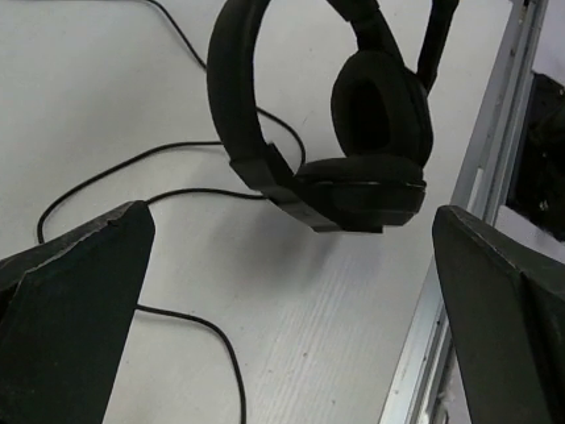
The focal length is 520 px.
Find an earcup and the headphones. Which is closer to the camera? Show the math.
Earcup: pixel (378, 100), depth ≈ 35.4 cm
Headphones: pixel (366, 191), depth ≈ 30.6 cm
Compare the depths: 30.6 < 35.4
Closer to the camera: headphones
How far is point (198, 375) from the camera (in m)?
0.342
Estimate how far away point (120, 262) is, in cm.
12.8
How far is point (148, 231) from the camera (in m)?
0.151
